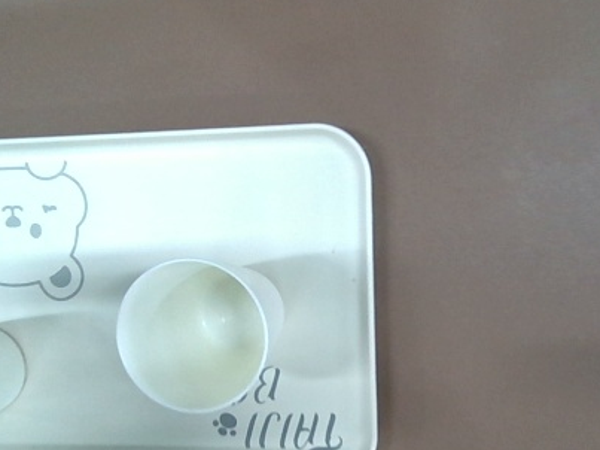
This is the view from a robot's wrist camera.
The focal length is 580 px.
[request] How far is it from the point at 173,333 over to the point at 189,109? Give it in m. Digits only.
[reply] 0.139
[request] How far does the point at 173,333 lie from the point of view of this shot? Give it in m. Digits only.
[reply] 0.343
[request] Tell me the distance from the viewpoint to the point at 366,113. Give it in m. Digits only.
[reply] 0.353
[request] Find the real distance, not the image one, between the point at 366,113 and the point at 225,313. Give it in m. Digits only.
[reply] 0.152
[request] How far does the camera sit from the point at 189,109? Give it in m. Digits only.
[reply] 0.375
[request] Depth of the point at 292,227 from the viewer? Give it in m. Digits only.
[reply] 0.359
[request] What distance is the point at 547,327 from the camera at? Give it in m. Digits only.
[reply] 0.330
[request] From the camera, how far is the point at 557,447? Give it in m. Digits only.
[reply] 0.327
